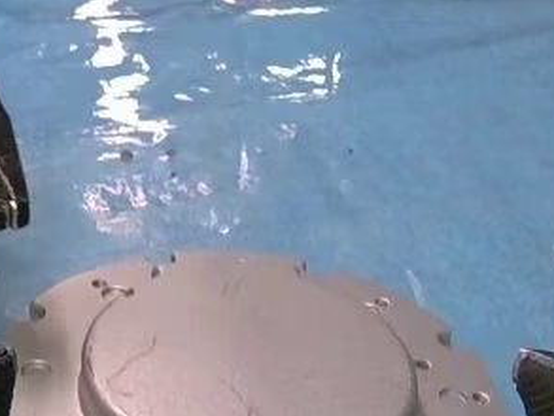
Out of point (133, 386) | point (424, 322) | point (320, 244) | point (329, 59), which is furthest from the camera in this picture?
point (329, 59)

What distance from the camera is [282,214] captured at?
0.26 metres

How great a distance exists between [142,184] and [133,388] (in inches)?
7.05

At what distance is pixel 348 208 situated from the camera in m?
0.26

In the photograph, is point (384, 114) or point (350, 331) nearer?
point (350, 331)

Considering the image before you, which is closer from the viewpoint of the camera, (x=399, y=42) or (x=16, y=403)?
(x=16, y=403)

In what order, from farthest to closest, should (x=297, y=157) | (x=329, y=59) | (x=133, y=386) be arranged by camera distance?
(x=329, y=59) → (x=297, y=157) → (x=133, y=386)

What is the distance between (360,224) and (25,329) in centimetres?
15.1

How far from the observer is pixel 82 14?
436 mm

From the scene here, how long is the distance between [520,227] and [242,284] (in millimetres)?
146

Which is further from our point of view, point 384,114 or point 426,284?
point 384,114

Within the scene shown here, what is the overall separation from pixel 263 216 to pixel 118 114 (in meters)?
0.10

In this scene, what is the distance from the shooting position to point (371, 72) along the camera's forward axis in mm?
355

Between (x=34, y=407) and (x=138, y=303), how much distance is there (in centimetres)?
2.5

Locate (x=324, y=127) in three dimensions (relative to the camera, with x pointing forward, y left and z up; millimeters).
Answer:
(311, -18, 31)

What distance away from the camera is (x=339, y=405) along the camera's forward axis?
10.6 cm

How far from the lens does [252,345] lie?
11.5cm

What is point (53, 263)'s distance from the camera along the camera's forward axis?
23.7 cm

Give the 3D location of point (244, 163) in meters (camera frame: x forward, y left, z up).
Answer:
(0.289, 0.013, 0.016)

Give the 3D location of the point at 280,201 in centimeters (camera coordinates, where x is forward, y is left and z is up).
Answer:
(26.7, -0.1, 0.2)

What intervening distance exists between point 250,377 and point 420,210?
162 mm

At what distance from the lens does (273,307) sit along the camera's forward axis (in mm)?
125

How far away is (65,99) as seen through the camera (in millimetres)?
343
